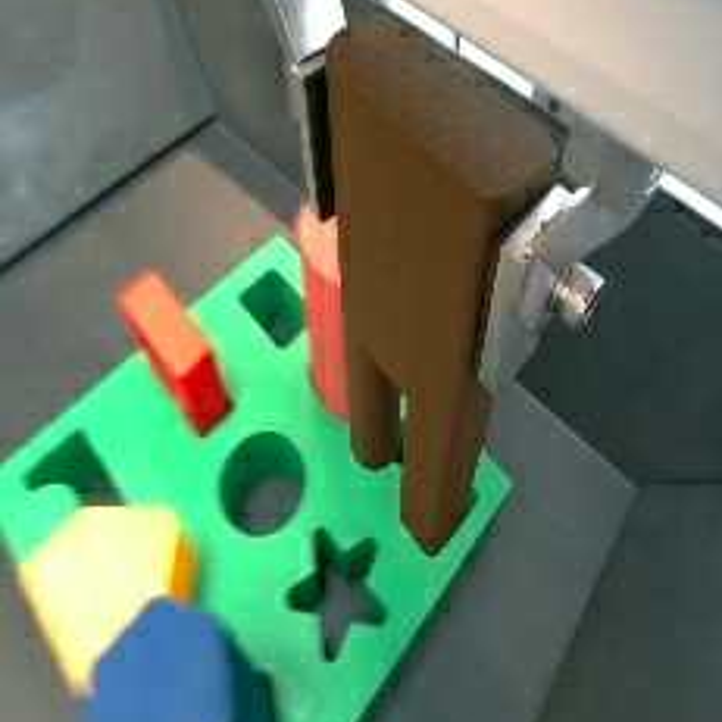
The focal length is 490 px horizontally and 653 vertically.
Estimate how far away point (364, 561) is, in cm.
30.8
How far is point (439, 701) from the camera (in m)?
0.298
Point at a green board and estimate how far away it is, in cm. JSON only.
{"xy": [129, 429], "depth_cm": 30.9}
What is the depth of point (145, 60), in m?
0.481
